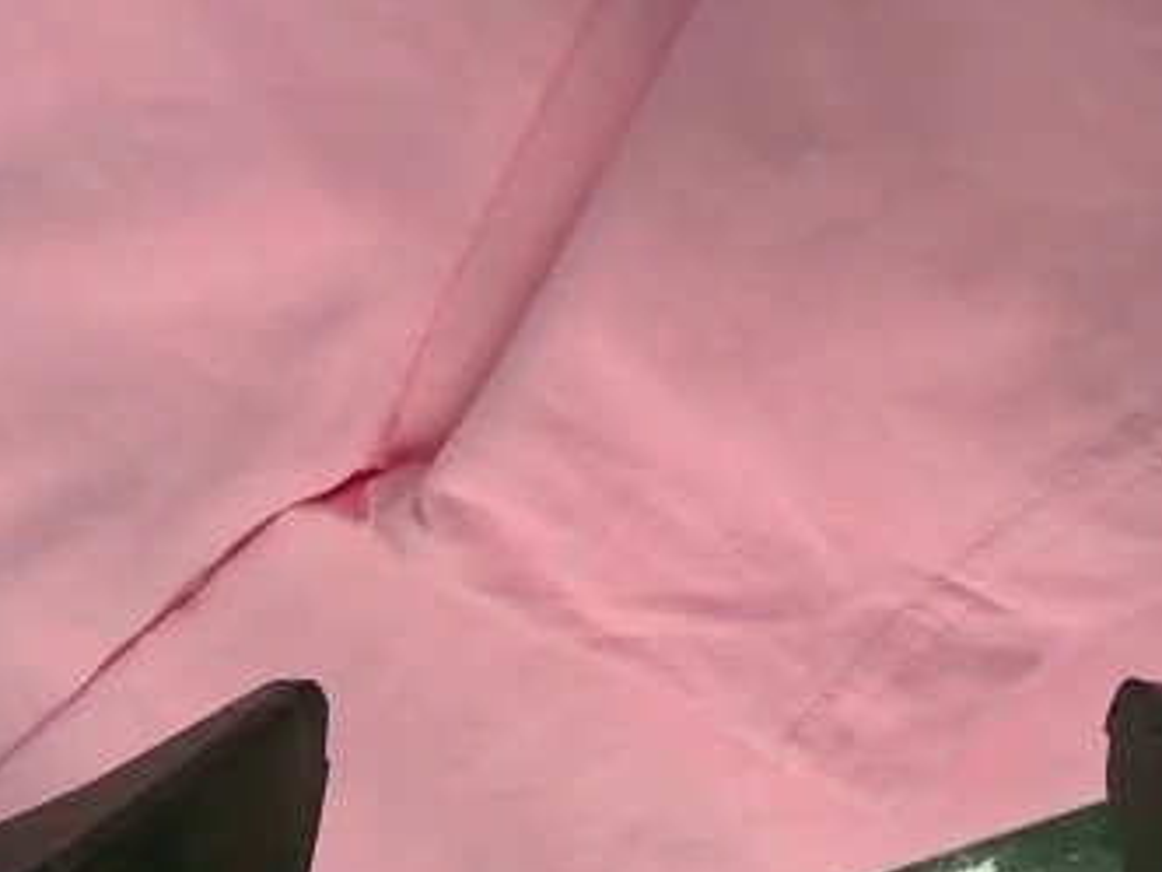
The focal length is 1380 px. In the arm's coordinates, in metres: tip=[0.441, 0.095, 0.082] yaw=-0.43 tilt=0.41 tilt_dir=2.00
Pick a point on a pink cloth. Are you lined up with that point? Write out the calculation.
Pink cloth: at (708, 246)
Going straight down, the gripper lands at: (848, 446)
Gap right in the picture ≈ -0.020 m
Gap up in the picture ≈ 0.028 m
Picture right, in the arm's axes = (cos(yaw), sin(yaw)) = (cos(-0.43), sin(-0.43)) = (0.909, -0.417)
Picture up, in the arm's axes = (-sin(yaw), cos(yaw)) = (0.417, 0.909)
Move = gap right × picture right + gap up × picture up = -0.020 × (0.909, -0.417) + 0.028 × (0.417, 0.909) = (-0.007, 0.034) m
Goal = tip + move = (0.441, 0.095) + (-0.007, 0.034) = (0.434, 0.129) m
Distance to move = √((-0.007)² + 0.034²) = 0.035 m
Lined up (within 0.02 m)? 0.035 ≥ 0.02, so no
